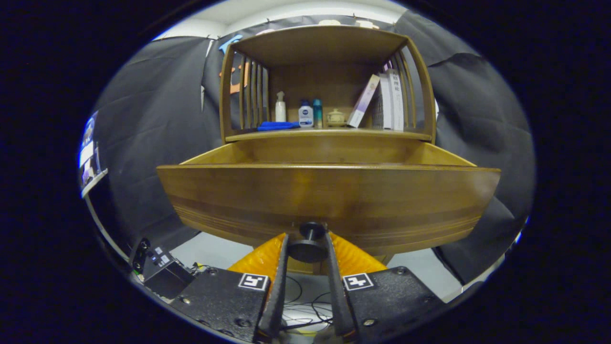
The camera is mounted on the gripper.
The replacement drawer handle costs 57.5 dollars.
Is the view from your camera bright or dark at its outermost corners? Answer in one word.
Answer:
Dark
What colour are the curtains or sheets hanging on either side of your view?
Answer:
Black or dark grey
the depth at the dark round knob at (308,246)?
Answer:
0.111 m
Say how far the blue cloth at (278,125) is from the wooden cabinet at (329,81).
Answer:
0.338 m
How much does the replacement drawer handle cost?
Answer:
The replacement drawer handle costs 57.5 dollars.
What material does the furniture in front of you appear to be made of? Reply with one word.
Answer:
Wood
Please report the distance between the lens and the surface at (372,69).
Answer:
0.498 m
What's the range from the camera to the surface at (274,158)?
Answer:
0.435 m
